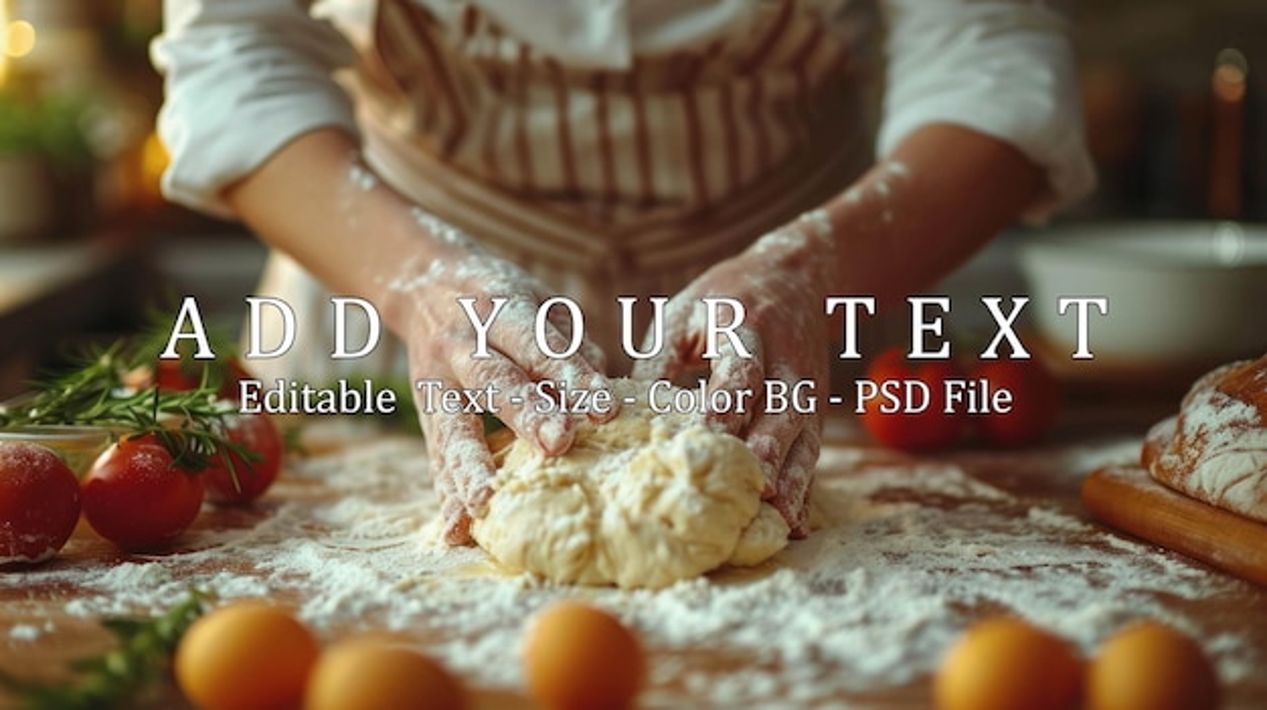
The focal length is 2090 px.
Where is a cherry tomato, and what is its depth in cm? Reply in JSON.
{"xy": [140, 494], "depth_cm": 111.9}
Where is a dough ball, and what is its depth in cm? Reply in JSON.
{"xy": [630, 502], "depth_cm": 106.5}
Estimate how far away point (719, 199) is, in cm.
148.4
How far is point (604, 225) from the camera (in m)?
1.470
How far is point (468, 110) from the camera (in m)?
1.453
